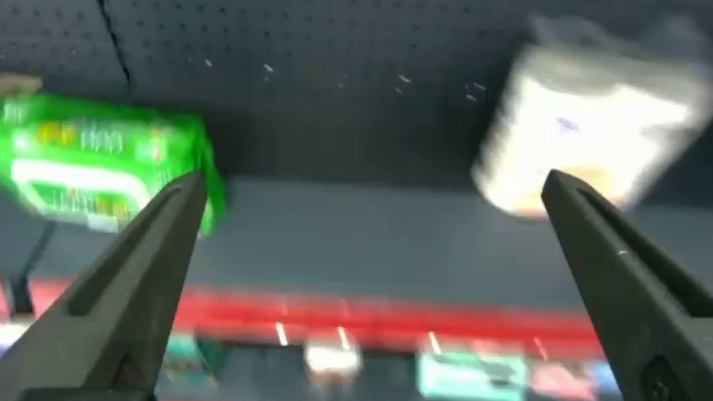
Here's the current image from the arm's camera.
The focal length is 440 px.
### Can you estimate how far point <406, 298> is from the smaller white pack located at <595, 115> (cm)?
22.3

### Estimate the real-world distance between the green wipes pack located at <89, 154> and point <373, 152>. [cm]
29.4

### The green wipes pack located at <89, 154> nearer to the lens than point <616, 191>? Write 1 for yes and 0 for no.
1

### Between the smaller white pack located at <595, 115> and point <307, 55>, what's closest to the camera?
smaller white pack located at <595, 115>

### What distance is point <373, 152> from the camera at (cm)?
52.6

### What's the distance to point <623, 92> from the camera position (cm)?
36.2

